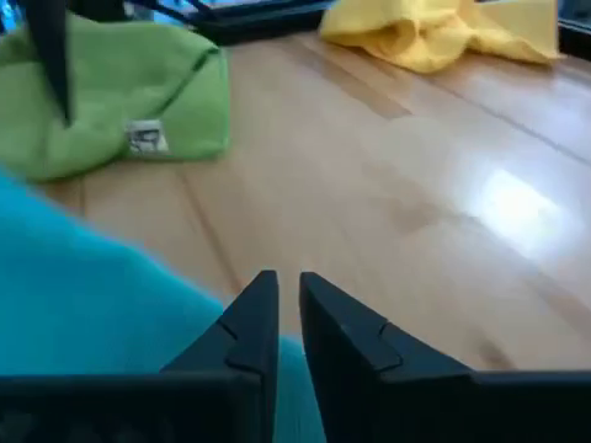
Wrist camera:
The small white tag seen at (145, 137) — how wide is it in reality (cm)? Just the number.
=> 2.3
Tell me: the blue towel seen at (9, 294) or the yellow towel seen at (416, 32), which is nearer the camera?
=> blue towel
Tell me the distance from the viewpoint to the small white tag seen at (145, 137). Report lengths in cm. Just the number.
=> 24.3
